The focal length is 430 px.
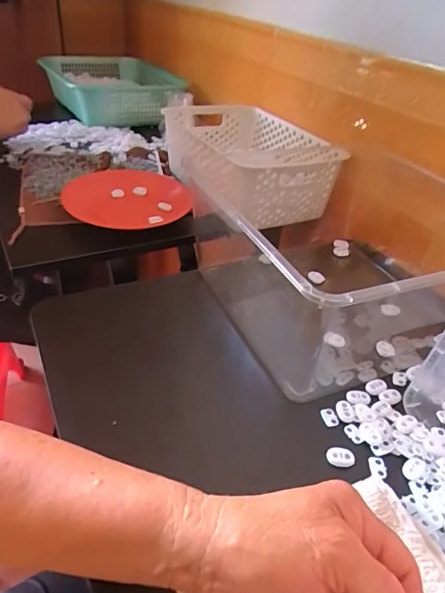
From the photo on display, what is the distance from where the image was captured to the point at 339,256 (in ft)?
2.096

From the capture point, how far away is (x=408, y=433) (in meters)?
0.381

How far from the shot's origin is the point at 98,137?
0.950m

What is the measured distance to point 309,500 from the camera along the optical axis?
223 mm

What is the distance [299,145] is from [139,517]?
2.313 ft

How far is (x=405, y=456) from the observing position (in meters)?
0.365

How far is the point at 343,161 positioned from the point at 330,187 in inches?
1.74

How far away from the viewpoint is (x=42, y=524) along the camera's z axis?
23.4cm

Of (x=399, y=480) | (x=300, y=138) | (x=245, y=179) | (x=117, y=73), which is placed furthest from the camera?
(x=117, y=73)

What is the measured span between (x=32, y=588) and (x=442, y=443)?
42.5 centimetres

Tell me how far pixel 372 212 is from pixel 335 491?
0.507 m

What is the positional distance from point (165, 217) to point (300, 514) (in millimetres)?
514

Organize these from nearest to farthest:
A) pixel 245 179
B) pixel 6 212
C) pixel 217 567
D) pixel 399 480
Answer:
1. pixel 217 567
2. pixel 399 480
3. pixel 245 179
4. pixel 6 212

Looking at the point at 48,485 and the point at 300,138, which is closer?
the point at 48,485

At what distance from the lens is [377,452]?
14.54 inches

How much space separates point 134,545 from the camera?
22.5cm

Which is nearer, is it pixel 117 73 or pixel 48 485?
pixel 48 485

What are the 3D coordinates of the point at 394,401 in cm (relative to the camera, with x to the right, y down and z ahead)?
(16.5, 10.1, 41.4)

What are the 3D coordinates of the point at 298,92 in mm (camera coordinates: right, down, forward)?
(186, -495, 1045)

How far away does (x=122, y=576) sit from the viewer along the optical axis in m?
0.239

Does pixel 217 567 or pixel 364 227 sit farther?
pixel 364 227

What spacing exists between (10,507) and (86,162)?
2.319 ft

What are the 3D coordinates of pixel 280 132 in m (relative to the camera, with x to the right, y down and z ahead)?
(0.110, -0.310, 0.814)
